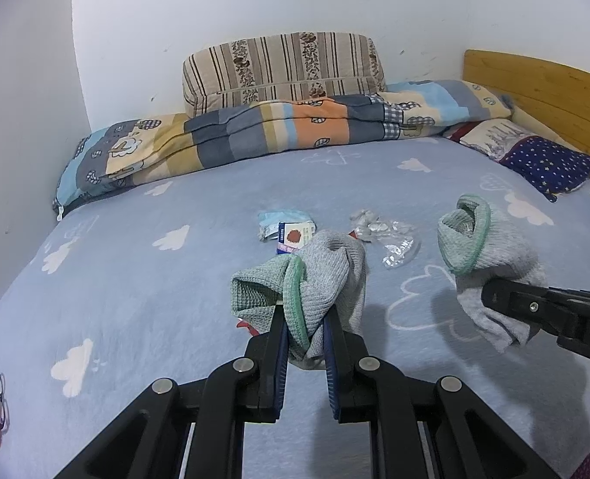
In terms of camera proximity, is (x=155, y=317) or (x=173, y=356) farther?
(x=155, y=317)

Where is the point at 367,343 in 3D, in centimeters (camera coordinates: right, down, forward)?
(7.4, 10.7, 25.1)

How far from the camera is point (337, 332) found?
9.5 cm

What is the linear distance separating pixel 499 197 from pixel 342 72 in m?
0.719

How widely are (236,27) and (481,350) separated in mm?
1228

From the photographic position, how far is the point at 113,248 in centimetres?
46.8

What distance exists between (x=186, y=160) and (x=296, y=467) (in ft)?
2.625

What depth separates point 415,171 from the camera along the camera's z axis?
590mm

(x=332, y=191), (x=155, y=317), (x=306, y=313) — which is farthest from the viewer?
(x=332, y=191)

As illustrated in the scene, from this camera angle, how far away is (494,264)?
10.6cm

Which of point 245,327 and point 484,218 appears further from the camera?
point 245,327

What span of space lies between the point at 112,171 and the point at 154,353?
663 mm

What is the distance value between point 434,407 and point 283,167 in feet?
2.185

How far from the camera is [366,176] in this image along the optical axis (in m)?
0.583

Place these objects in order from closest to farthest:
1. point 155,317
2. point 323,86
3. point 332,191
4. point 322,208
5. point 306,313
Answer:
1. point 306,313
2. point 155,317
3. point 322,208
4. point 332,191
5. point 323,86

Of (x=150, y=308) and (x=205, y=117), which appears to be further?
(x=205, y=117)

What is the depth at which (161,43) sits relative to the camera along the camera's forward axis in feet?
2.564

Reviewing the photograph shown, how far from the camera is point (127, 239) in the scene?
487 millimetres

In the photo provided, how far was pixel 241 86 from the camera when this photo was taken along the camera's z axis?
83.7 centimetres

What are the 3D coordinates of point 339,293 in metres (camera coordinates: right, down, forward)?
(0.021, 0.026, 0.123)

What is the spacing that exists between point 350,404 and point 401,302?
0.248m

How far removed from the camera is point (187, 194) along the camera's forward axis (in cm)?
62.8

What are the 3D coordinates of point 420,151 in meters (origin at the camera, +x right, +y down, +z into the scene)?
(0.374, -0.266, 0.706)
